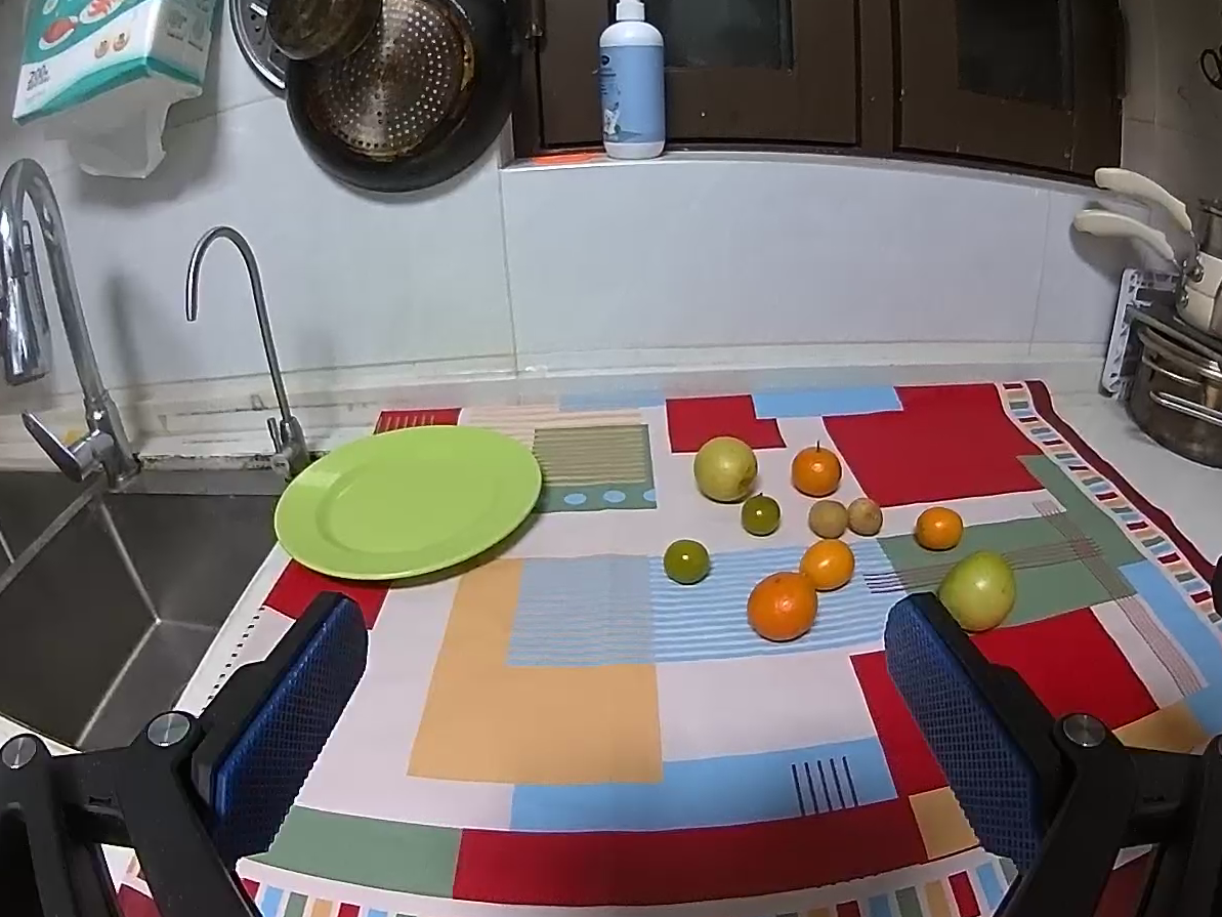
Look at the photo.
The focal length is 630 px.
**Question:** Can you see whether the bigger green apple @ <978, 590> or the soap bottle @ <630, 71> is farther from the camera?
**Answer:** Farther: the soap bottle

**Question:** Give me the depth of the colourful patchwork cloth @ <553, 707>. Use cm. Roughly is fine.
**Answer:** The depth is 31 centimeters.

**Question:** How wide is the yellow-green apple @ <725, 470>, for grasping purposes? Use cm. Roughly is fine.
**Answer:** Roughly 5 centimeters.

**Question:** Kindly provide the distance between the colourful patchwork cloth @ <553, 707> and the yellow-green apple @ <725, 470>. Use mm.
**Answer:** Best guess: 226 millimeters.

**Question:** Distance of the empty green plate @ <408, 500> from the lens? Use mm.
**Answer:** About 491 millimeters.

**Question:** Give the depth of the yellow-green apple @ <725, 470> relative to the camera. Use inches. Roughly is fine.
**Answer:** I'd say 18 inches.

